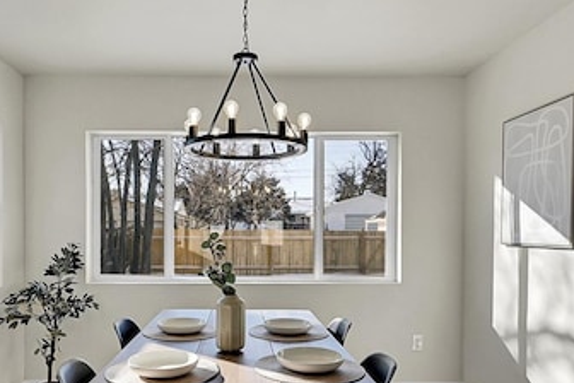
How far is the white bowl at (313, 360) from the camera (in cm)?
205.5
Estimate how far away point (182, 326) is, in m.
2.699
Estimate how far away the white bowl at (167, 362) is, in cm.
200.4
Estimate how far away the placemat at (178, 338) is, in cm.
264.6
